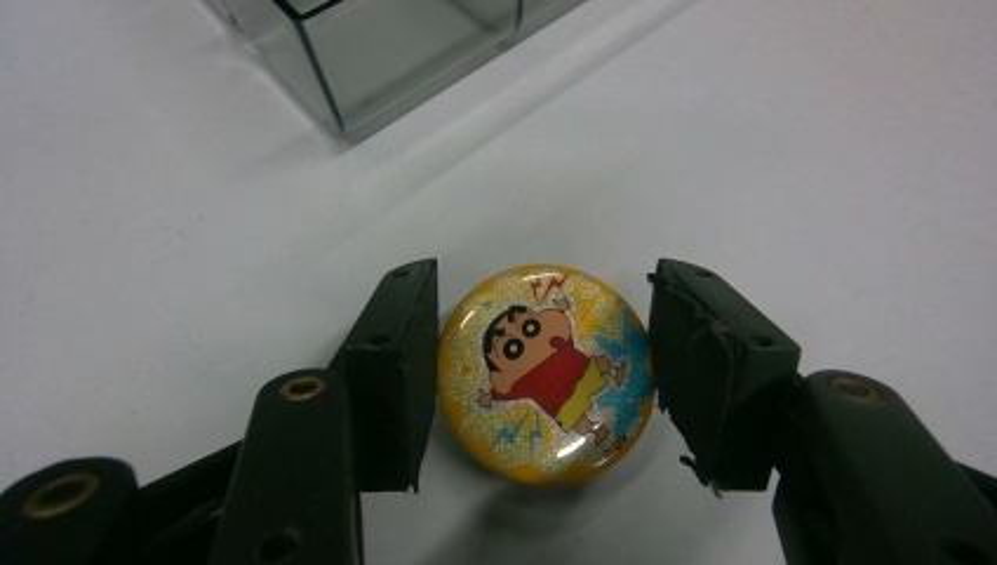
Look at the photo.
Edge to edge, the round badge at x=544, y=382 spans 3.7 centimetres.
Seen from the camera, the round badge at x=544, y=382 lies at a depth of 8.9 centimetres.
